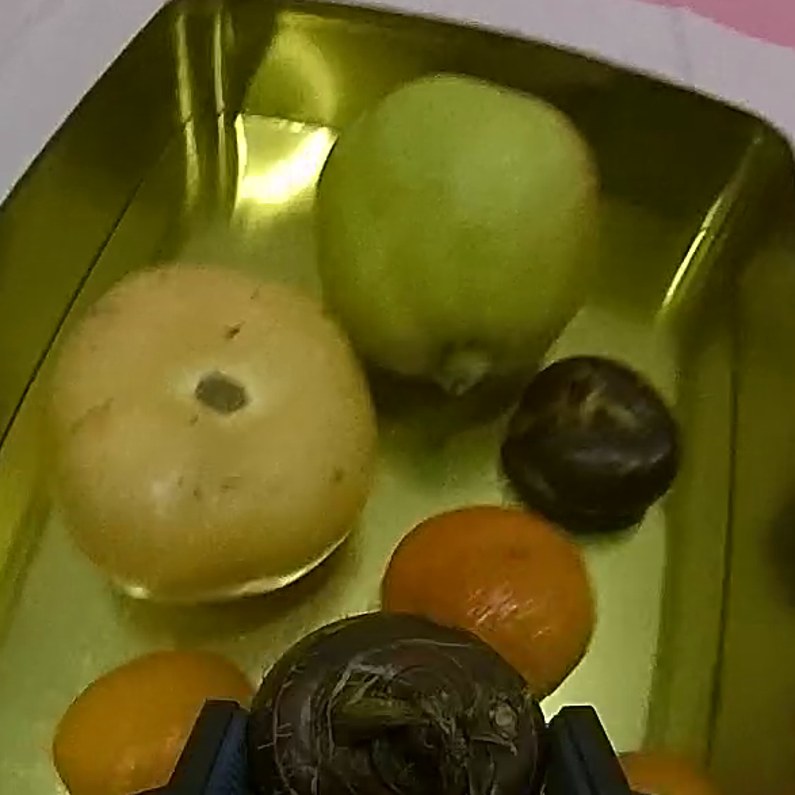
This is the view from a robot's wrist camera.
**Question:** Which is narrower when measured in real life, the green pear @ (x=461, y=222) or the dark brown round fruit @ (x=396, y=764)?
**Answer:** The dark brown round fruit.

**Question:** Moving the dark brown round fruit @ (x=396, y=764) toward the pale round fruit @ (x=210, y=432): is that a move to the left or to the right in this view?
**Answer:** Left.

**Question:** Across the image, toward the green pear @ (x=461, y=222), which way does the pale round fruit @ (x=210, y=432) need to go? Left or right?
**Answer:** Right.

**Question:** Is the pale round fruit @ (x=210, y=432) narrower than a width of 100 millimeters? (yes/no)
**Answer:** Yes.

**Question:** If the pale round fruit @ (x=210, y=432) is your reference, is the dark brown round fruit @ (x=396, y=764) up or down in this image?
**Answer:** Down.

**Question:** Toward the green pear @ (x=461, y=222) in the image: is the pale round fruit @ (x=210, y=432) moved up or down?
**Answer:** Up.

**Question:** For the dark brown round fruit @ (x=396, y=764) to reach the green pear @ (x=461, y=222), which depth direction relative to the camera is needed: farther or closer?
**Answer:** Farther.

